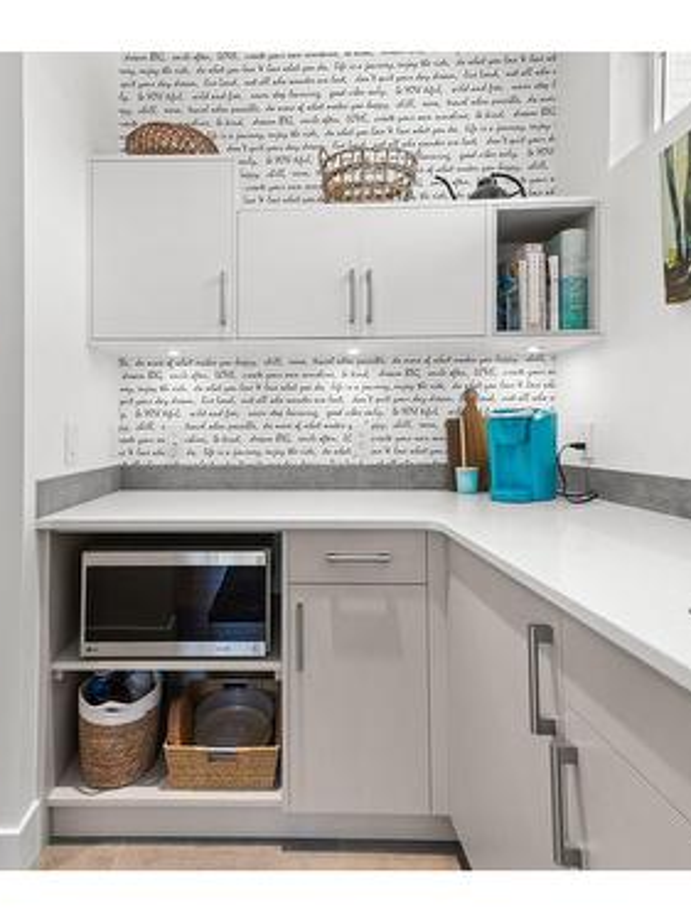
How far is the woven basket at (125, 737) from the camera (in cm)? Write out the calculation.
Opposite edges: (119, 671), (119, 788)
Actual size ≈ 33.0 cm
Size in the image = 788 - 671 = 117 px
Focal length ≈ 590 px
Distance = focal length · actual size / size in the image = 590 · 33.0 / 117 = 166.4 cm
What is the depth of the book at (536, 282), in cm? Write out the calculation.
Opposite edges: (534, 243), (535, 331)
Actual size ≈ 29.4 cm
Size in the image = √((535 - 534)² + (331 - 243)²) = 88 px
Distance = focal length · actual size / size in the image = 590 · 29.4 / 88 = 197.1 cm
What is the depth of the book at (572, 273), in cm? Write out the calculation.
Opposite edges: (570, 227), (570, 331)
Actual size ≈ 34.4 cm
Size in the image = 331 - 227 = 104 px
Distance = focal length · actual size / size in the image = 590 · 34.4 / 104 = 195.2 cm
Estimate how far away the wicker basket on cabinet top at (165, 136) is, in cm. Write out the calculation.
Opposite edges: (124, 138), (213, 138)
Actual size ≈ 30.5 cm
Size in the image = 213 - 124 = 89 px
Distance = focal length · actual size / size in the image = 590 · 30.5 / 89 = 202.2 cm
